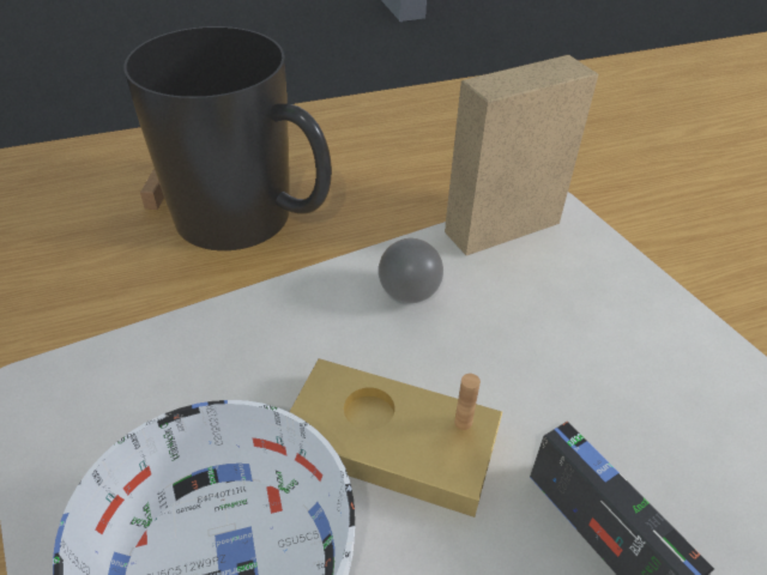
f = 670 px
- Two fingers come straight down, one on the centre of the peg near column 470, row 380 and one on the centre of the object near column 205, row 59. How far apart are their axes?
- 23.8 cm
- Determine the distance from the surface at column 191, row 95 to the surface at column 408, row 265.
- 19.7 cm
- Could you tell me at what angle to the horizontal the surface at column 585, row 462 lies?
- 0 deg
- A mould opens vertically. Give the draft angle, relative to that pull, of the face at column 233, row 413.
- 2 deg
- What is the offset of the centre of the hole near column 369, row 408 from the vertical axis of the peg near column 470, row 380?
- 4.8 cm
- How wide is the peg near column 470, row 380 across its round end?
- 0.9 cm
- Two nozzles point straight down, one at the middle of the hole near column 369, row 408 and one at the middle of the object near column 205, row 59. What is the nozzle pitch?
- 20.5 cm
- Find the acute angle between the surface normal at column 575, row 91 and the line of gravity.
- 90 deg
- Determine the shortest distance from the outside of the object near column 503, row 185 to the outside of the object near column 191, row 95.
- 7.7 cm
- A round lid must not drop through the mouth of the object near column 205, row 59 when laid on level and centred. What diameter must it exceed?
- 9.0 cm
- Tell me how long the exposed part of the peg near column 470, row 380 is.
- 3.3 cm
